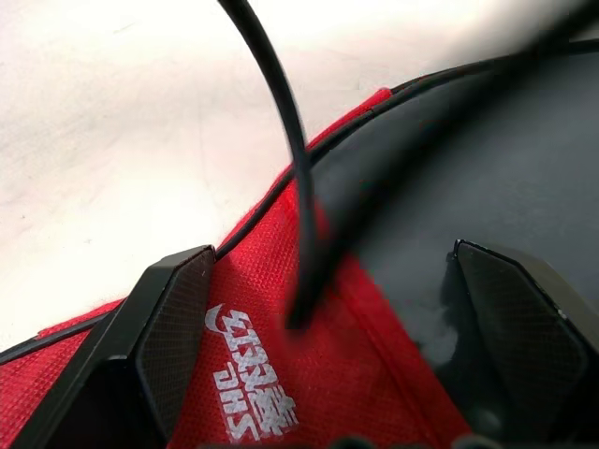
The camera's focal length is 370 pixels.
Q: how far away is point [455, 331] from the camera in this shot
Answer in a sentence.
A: Its depth is about 9.7 cm.
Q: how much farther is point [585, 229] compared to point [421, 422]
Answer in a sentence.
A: That's about 2.4 cm.
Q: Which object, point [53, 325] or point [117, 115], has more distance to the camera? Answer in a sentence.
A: That would be point [117, 115].
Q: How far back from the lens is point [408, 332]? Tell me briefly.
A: Looks like 9.8 cm.
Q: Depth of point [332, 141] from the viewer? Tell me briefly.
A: 12.9 cm or so.
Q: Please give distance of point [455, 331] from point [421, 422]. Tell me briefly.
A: Estimated: 2.6 cm.
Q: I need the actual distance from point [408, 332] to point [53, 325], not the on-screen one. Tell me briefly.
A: Approximately 9.9 cm.
